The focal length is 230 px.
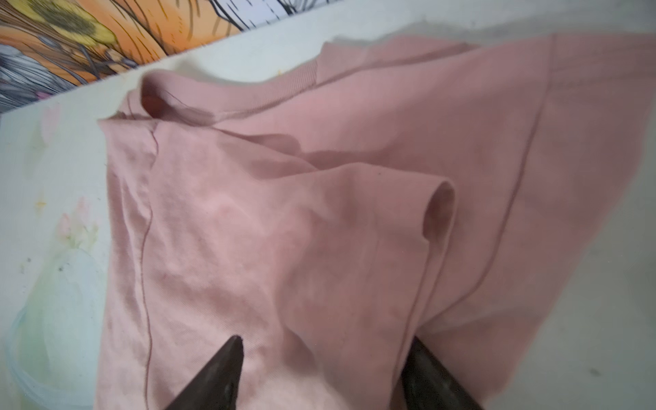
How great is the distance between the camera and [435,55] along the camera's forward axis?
0.337 feet

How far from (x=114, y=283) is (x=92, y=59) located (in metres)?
0.21

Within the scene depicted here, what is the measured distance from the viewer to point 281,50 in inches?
5.58

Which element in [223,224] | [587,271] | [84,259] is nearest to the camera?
[587,271]

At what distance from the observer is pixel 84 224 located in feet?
0.71

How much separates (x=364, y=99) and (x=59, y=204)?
32.7cm

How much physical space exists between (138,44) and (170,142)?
0.11 meters

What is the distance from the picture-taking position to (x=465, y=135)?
0.308ft

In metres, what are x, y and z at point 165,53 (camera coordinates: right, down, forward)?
(-0.143, -0.140, 0.210)

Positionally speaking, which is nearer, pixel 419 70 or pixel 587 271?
pixel 587 271

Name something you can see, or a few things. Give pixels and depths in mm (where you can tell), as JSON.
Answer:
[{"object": "folded sleeve", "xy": [372, 219]}, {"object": "collar", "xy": [248, 96], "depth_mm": 146}]

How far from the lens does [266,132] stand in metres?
0.14

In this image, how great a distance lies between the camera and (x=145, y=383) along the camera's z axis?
15.1 centimetres

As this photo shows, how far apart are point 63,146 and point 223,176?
25.2cm

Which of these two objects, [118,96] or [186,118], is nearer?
[186,118]

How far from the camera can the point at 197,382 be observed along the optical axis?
2.69 inches

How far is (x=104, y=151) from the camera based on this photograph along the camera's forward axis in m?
0.21

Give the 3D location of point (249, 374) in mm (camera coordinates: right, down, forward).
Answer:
(-37, 77, 120)
